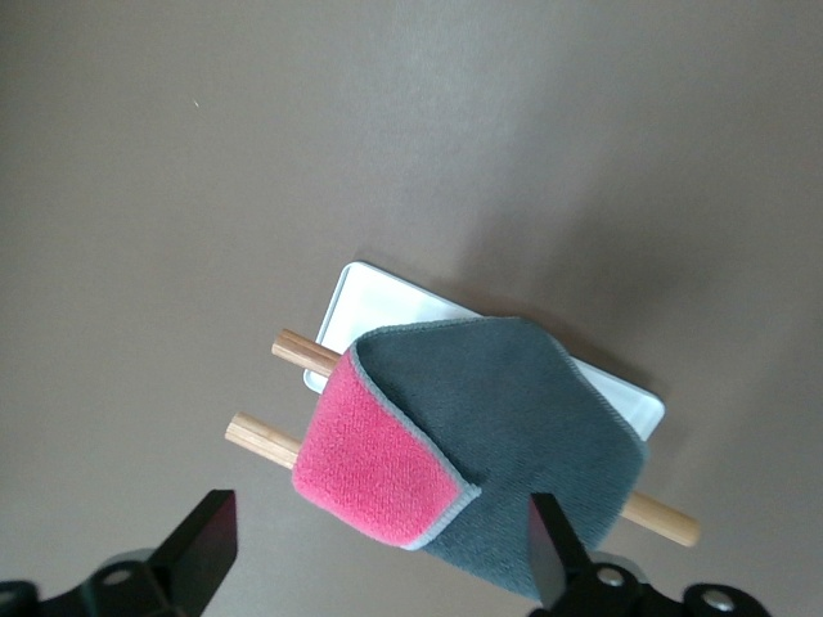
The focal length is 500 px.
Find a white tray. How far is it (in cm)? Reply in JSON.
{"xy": [373, 298], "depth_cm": 34.9}
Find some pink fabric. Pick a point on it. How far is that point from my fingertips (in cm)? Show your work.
Where the fingertips would meet: at (384, 502), depth ≈ 16.4 cm
Pink fabric: at (369, 472), depth ≈ 23.1 cm
Ahead = object depth − fingertip depth = 23.1 − 16.4 = 6.7 cm
Right of the fingertips ≈ -1.1 cm
Down from the fingertips ≈ 1.1 cm
Total distance = √(ahead² + right² + down²) = √(6.7² + (-1.1)² + 1.1²) = 6.9 cm
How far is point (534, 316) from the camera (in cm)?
33.9
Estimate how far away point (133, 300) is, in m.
0.388
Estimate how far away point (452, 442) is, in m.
0.235
